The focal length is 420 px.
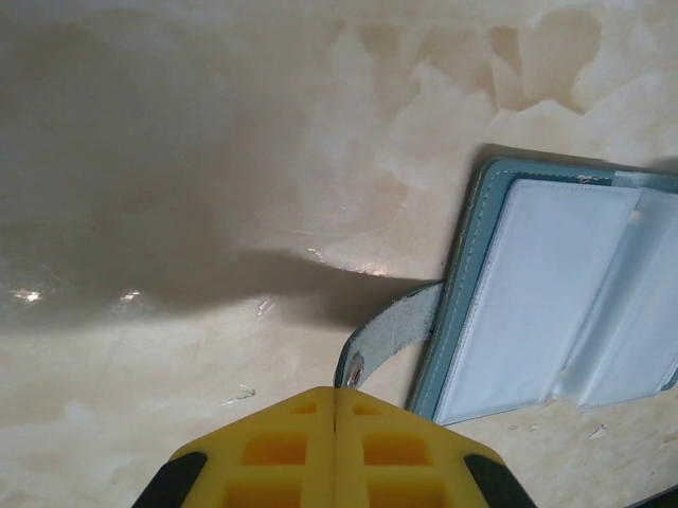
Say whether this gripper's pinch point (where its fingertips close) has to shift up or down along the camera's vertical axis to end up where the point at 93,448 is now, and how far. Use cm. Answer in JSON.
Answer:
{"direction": "down", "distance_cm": 1.8}

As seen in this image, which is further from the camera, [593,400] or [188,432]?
[593,400]

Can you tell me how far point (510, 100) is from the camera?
11.6 centimetres

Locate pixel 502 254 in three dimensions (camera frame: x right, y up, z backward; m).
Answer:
(0.054, 0.001, -0.131)

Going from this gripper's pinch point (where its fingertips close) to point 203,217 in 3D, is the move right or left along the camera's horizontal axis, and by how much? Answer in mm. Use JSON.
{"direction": "left", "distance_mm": 31}

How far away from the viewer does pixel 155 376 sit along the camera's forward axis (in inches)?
4.34

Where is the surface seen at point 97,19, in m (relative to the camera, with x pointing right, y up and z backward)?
(-0.042, 0.043, -0.075)

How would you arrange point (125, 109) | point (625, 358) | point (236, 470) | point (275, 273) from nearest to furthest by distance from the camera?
point (236, 470) < point (125, 109) < point (275, 273) < point (625, 358)

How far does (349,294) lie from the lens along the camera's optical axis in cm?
12.3

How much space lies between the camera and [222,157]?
0.306ft

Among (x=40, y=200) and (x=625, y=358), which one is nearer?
(x=40, y=200)

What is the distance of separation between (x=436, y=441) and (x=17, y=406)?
0.099 metres

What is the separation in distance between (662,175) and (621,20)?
6.4cm

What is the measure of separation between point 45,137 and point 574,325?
0.177 metres

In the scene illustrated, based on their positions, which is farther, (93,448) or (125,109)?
(93,448)

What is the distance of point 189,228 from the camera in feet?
0.319

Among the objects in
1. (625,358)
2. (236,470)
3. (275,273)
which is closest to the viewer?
(236,470)

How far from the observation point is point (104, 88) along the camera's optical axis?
0.260 feet

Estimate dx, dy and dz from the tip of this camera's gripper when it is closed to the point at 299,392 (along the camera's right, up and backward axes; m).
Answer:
(-0.011, -0.009, -0.039)

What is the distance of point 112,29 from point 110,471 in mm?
114

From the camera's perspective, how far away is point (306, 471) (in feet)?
0.198

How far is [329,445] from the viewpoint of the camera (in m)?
0.068

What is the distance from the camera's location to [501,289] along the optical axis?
5.41 inches

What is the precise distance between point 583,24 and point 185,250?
0.123 m

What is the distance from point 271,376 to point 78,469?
58 millimetres

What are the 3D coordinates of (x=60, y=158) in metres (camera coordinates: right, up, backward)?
(-0.054, 0.020, -0.081)

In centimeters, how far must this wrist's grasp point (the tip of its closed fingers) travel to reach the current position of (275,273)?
3.8
